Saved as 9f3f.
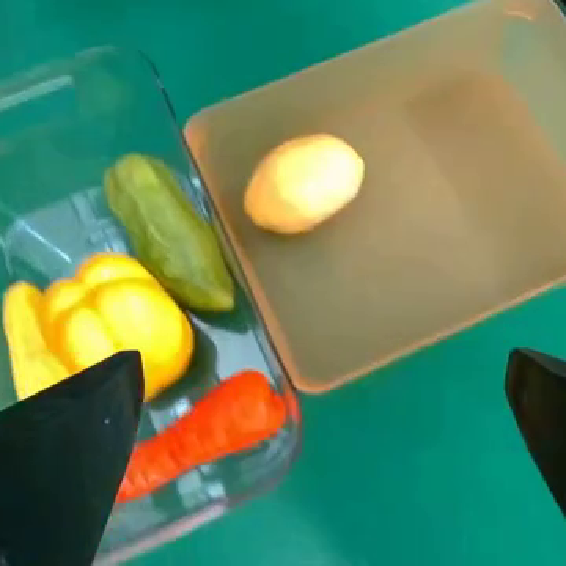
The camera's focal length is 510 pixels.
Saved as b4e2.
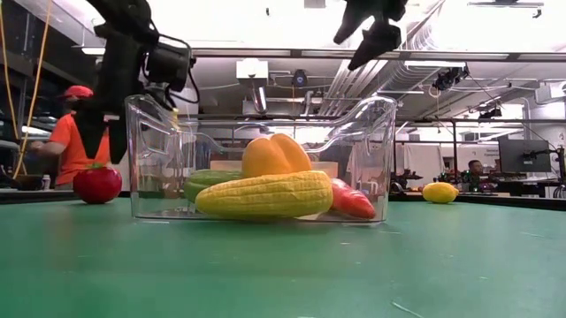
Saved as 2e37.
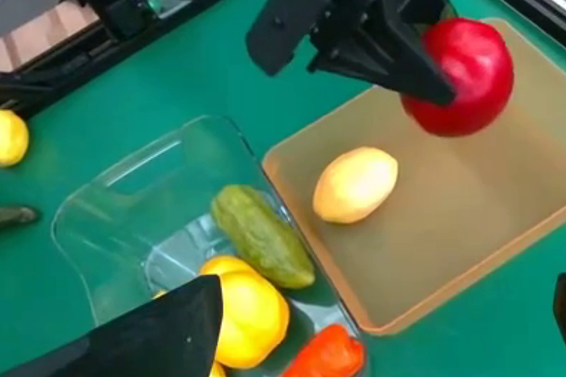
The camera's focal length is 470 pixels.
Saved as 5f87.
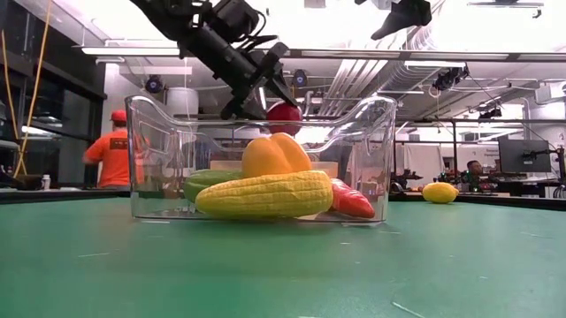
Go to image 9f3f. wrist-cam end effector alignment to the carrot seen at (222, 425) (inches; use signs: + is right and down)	(-2, 5)
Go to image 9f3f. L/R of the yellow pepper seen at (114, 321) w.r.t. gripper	left
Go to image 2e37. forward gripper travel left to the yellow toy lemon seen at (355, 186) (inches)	11
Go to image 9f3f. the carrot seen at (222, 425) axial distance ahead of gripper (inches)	6
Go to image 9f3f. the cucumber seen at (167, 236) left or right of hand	left
